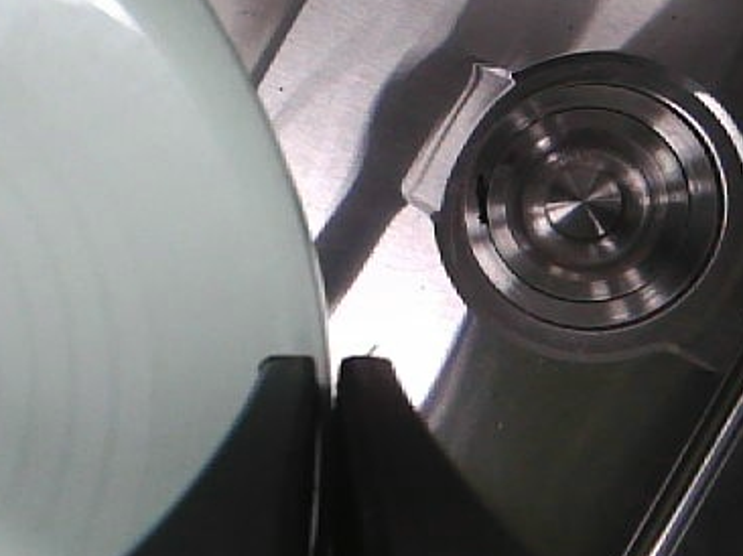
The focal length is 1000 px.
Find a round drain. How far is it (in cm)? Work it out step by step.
Position in the image: (585, 205)
Endpoints: (518, 326), (663, 72)
Apparent span = √((663 − 518)² + (326 − 72)²) = 292 px
True span ≈ 12.6 cm
Depth = focal length × true span / apparent span = 1000 × 12.6 / 292 = 43.2 cm
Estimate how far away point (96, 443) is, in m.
0.147
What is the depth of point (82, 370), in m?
0.151
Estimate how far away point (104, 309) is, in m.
0.153
